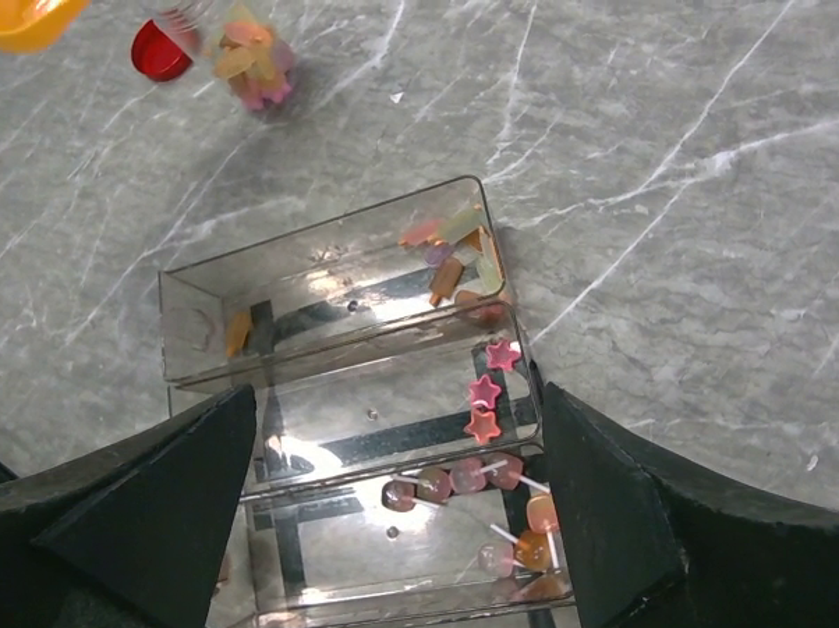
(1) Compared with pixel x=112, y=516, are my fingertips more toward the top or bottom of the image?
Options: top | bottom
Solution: top
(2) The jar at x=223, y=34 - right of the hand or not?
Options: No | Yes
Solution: No
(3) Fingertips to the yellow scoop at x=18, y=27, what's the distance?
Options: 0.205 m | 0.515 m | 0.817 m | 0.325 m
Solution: 0.325 m
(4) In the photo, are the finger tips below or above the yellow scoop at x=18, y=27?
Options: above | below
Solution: below
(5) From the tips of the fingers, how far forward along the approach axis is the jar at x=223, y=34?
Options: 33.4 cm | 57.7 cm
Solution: 33.4 cm
